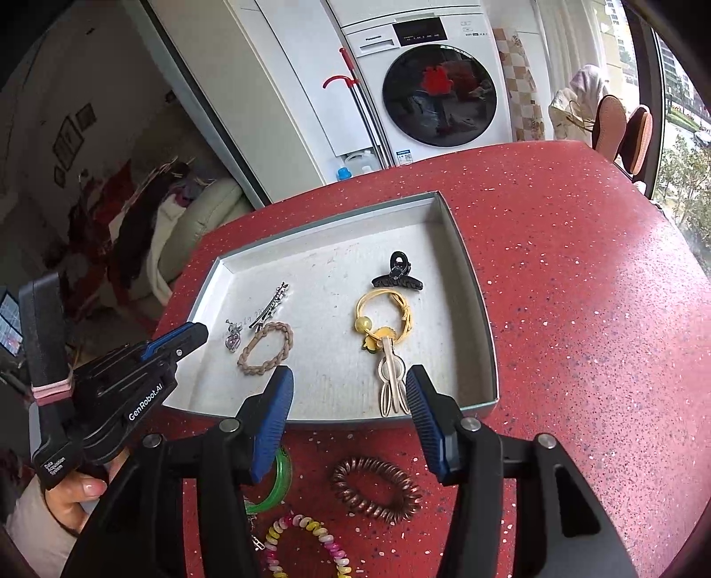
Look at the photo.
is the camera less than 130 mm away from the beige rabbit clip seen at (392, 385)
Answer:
no
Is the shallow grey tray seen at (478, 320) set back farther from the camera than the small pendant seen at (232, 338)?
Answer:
no
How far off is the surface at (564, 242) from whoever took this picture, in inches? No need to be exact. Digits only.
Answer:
8
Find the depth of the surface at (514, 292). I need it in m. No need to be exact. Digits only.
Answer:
0.19
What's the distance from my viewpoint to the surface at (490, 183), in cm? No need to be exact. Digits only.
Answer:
28
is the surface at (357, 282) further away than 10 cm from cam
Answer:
yes
